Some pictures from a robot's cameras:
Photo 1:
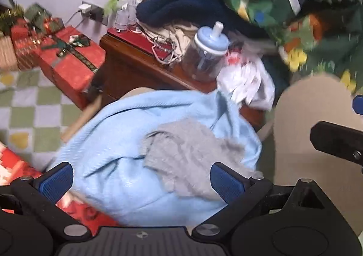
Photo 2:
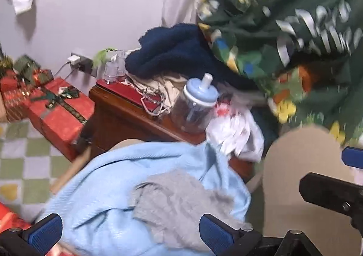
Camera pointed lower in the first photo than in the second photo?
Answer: yes
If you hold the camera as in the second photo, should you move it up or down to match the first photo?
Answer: down
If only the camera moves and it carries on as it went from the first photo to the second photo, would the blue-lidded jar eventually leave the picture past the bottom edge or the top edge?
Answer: the bottom edge
